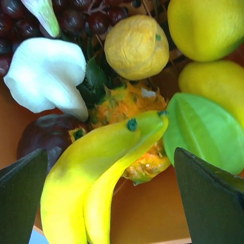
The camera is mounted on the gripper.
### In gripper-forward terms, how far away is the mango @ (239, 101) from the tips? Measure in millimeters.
The mango @ (239, 101): 43 mm.

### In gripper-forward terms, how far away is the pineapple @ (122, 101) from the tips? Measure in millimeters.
The pineapple @ (122, 101): 70 mm.

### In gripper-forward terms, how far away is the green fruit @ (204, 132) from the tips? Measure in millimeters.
The green fruit @ (204, 132): 23 mm.

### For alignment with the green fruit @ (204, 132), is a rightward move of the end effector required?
Yes.

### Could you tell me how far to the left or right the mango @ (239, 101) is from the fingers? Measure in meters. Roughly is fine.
Probably 0.10 m to the right.

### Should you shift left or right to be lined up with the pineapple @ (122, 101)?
Looks like right.

